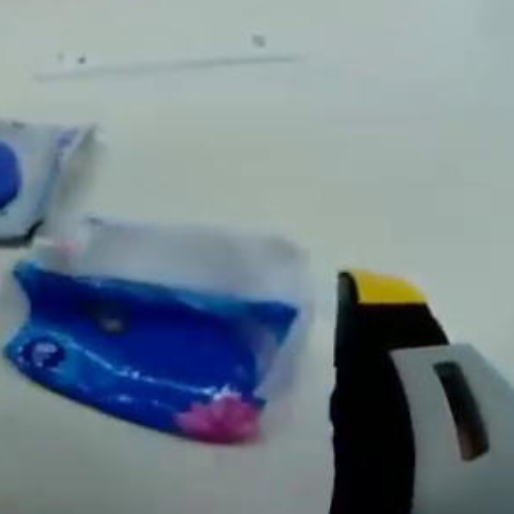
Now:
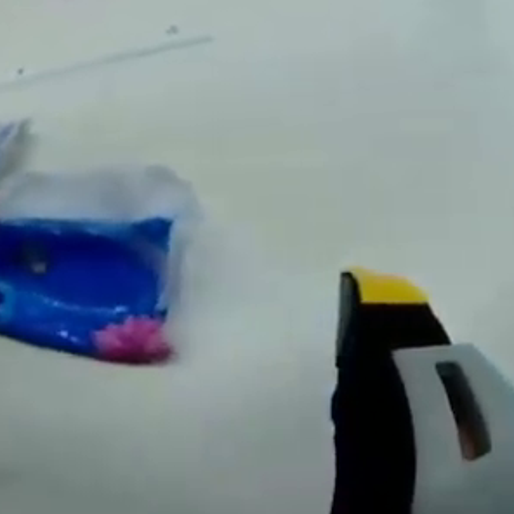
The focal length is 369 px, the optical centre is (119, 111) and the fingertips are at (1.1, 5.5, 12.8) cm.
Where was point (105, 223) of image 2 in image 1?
[207, 295]
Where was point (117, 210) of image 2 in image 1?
[222, 282]
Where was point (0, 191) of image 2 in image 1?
[77, 241]
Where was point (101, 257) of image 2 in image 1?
[192, 328]
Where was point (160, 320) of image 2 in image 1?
[257, 407]
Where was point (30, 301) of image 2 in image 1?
[98, 363]
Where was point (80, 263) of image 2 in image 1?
[165, 329]
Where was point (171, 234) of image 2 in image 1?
[294, 324]
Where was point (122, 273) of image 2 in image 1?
[215, 349]
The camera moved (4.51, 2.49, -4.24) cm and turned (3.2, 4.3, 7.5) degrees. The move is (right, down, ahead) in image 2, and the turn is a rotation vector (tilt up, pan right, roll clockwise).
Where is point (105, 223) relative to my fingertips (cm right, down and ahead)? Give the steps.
In image 1: (207, 295)
Lens distortion: too large to triangulate
Depth by eye ≈ 18.2 cm
Right of the camera ≈ -0.7 cm
Down from the camera ≈ 5.7 cm
Offset = (right, down, depth) − fingertips = (-0.7, 5.7, 18.2) − (1.1, 5.5, 12.8) = (-1.8, 0.2, 5.4) cm
Would closing now pinch that exact spot? no
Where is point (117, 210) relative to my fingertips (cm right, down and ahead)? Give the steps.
In image 1: (222, 282)
Lens distortion: too large to triangulate
Depth by eye ≈ 18.4 cm
Right of the camera ≈ -0.1 cm
Down from the camera ≈ 5.1 cm
Offset = (right, down, depth) − fingertips = (-0.1, 5.1, 18.4) − (1.1, 5.5, 12.8) = (-1.2, -0.4, 5.6) cm
Would closing now pinch that exact spot? no
